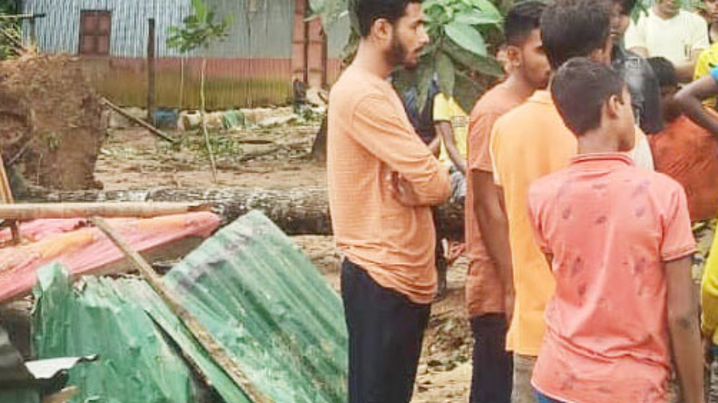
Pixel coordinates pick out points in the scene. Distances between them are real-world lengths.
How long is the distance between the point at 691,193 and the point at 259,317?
1.89 m

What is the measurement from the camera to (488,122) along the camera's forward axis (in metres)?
3.65

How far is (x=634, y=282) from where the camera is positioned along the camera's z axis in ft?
9.61

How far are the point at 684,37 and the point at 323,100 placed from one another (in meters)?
12.7

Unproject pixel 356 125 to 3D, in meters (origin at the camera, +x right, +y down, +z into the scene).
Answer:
(-0.01, -0.22, 3.61)

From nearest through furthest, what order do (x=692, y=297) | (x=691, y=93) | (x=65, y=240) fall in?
(x=692, y=297) → (x=691, y=93) → (x=65, y=240)

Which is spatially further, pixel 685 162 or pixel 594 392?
pixel 685 162

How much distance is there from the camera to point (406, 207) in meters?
3.69

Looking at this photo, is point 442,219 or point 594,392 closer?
point 594,392

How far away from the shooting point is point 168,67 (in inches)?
774

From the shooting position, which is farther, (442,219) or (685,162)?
(442,219)

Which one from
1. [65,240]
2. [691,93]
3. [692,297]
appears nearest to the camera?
[692,297]

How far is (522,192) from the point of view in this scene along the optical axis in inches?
131

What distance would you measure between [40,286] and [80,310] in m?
0.20

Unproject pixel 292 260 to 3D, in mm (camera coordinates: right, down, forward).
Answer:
(-304, 269, 5738)

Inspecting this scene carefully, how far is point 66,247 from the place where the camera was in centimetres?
576

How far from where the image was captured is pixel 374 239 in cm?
368

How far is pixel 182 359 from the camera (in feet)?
16.0

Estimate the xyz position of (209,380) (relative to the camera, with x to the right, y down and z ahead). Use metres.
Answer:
(-0.58, 0.69, 4.86)

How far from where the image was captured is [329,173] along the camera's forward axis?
3.73 m

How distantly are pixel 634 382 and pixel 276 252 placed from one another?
9.62 feet

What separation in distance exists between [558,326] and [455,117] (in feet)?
12.1

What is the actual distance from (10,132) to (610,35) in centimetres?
700
